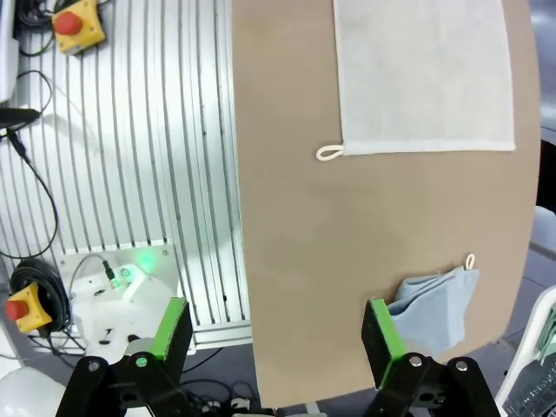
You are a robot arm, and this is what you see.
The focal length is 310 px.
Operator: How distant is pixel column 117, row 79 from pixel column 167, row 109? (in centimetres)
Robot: 10.6 centimetres
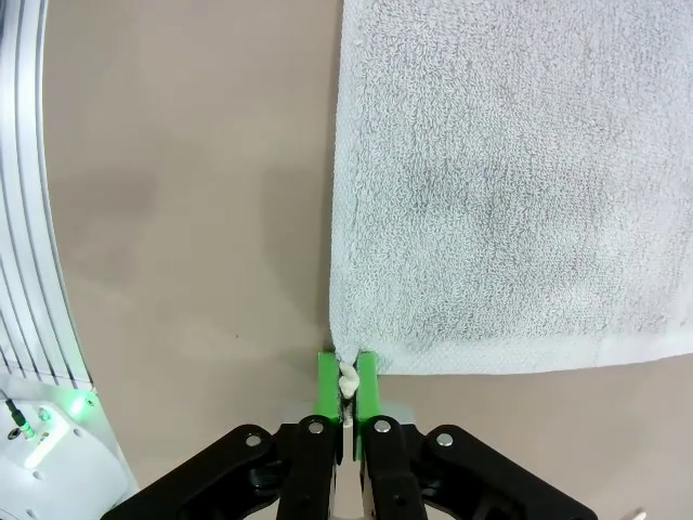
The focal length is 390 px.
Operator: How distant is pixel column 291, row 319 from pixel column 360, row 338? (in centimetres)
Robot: 2.7 centimetres
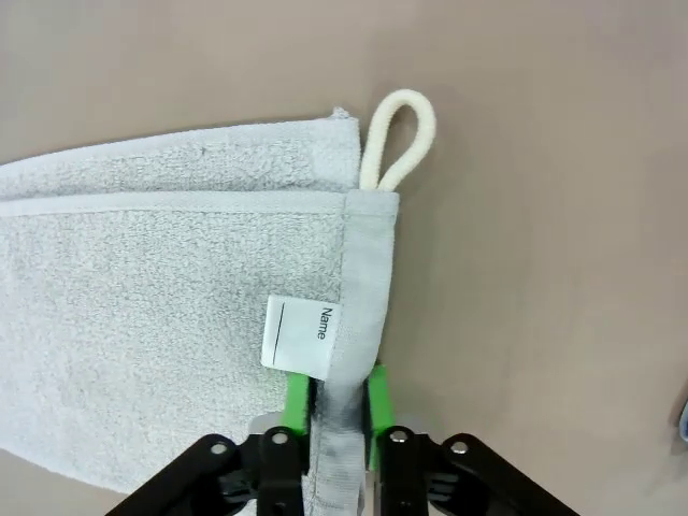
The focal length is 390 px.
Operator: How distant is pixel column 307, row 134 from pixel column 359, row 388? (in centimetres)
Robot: 9.1 centimetres
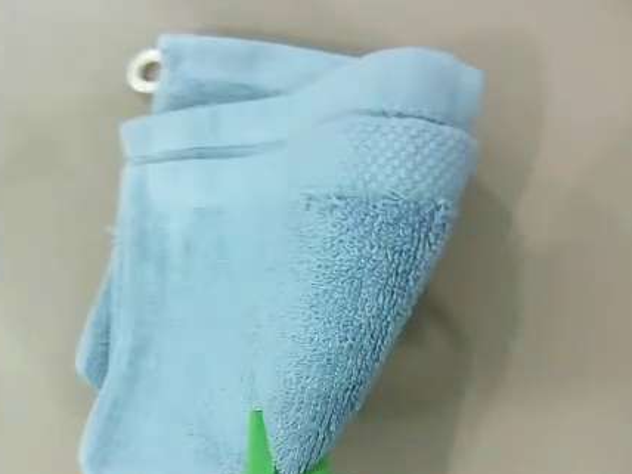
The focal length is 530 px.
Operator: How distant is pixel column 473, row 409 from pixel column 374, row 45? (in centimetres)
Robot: 14.8 centimetres
